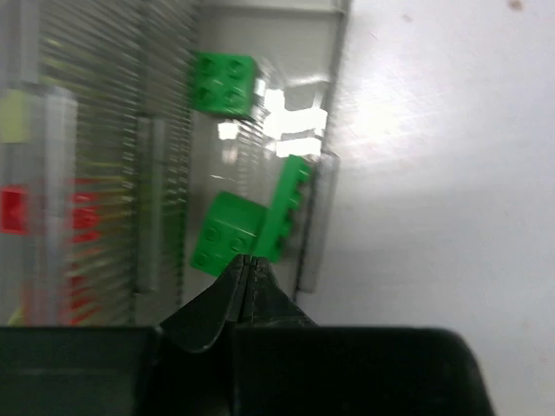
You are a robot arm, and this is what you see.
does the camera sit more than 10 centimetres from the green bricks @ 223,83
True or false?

true

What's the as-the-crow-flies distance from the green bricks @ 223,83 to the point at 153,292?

Best guess: 12.0 centimetres.

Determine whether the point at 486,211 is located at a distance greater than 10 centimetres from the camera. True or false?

true

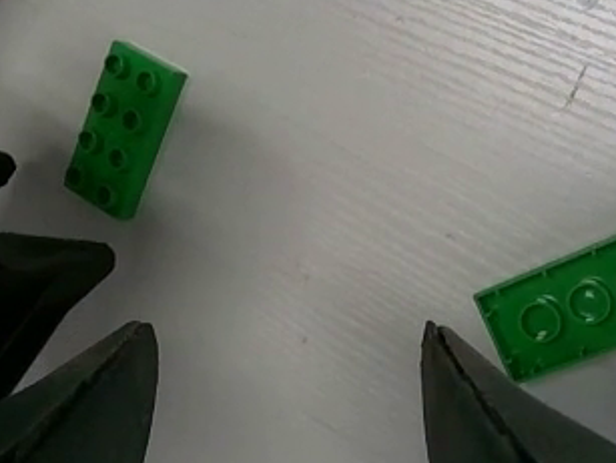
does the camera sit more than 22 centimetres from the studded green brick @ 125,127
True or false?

true

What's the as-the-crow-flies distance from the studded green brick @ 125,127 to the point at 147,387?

Best guess: 18.2 centimetres.

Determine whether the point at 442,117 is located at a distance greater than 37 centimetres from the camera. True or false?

false

